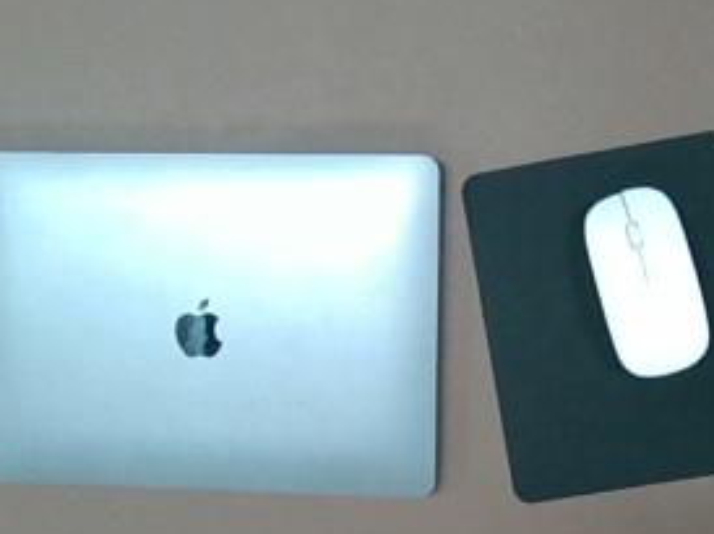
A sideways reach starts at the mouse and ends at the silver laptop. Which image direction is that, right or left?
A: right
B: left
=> B
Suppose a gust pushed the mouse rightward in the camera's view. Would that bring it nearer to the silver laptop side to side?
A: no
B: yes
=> A
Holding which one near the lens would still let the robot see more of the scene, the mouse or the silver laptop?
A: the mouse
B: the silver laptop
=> A
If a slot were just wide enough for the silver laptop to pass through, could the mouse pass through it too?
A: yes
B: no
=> A
